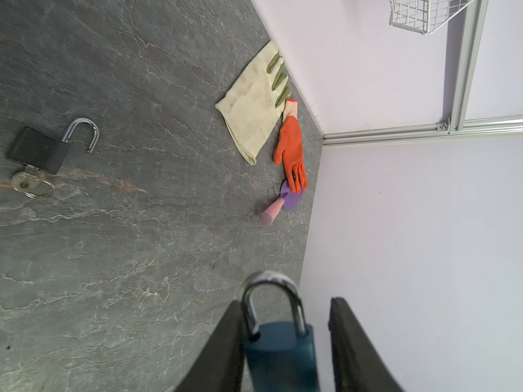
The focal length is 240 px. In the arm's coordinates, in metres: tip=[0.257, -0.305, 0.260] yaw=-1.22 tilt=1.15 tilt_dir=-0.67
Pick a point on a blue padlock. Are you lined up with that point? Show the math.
Blue padlock: at (279, 352)
Spot straight below the gripper: (281, 316)
Offset right in the picture ≈ -0.014 m
Offset up in the picture ≈ -0.003 m
Picture right, in the arm's axes = (cos(yaw), sin(yaw)) = (cos(-1.22), sin(-1.22)) = (0.344, -0.939)
Picture up, in the arm's axes = (-sin(yaw), cos(yaw)) = (0.939, 0.344)
Move = offset right × picture right + offset up × picture up = -0.014 × (0.344, -0.939) + (-0.003) × (0.939, 0.344) = (-0.008, 0.012) m
Goal = tip + move = (0.257, -0.305) + (-0.008, 0.012) = (0.249, -0.293) m
Distance to move = √((-0.008)² + 0.012²) = 0.014 m
Lined up (within 0.02 m)? 0.014 < 0.02, so yes
